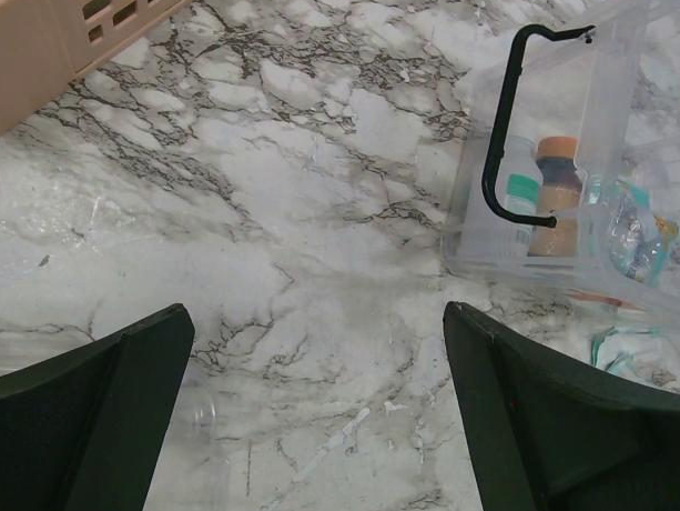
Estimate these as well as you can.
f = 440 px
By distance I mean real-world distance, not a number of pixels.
Straight-line distance, the spot at (538,219) to the spot at (152,436)? That's roughly 19.5 cm.
Straight-line distance, the spot at (409,304) to the spot at (336,222)? That's roughly 7.6 cm.
Straight-line distance, the spot at (466,330) to the spot at (630,171)? That's roughly 36.5 cm.
Is the spot at (152,436) farther from the camera than the spot at (538,219)? Return a boolean. false
What's the range from the camera to the spot at (409,304)? It's roughly 29.5 cm from the lens.
Work out how far the spot at (636,97) is from the camera's viewpoint. Close to 39.9 cm.
